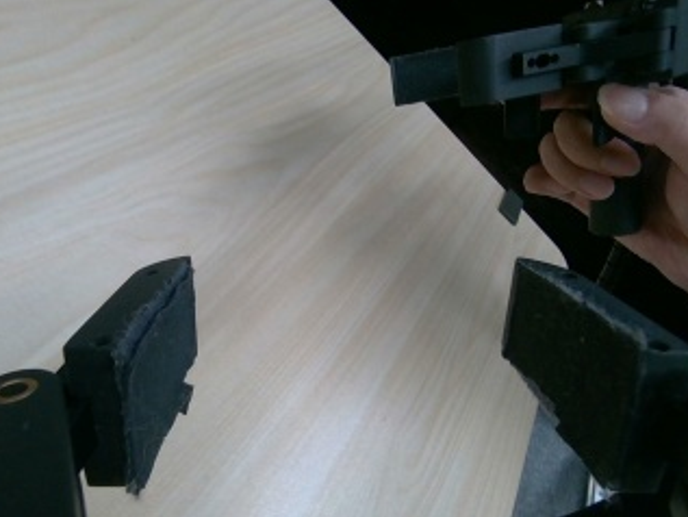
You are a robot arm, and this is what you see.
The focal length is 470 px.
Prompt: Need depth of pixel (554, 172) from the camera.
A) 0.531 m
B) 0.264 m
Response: B) 0.264 m

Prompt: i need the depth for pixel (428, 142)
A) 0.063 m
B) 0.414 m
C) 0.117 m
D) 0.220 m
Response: B) 0.414 m

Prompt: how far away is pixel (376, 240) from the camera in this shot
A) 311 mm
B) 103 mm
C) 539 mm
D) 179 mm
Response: A) 311 mm

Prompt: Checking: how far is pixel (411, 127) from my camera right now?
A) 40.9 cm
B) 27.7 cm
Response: A) 40.9 cm

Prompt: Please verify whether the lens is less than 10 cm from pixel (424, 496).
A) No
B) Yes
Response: A) No

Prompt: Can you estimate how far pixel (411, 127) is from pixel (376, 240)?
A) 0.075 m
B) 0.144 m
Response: B) 0.144 m

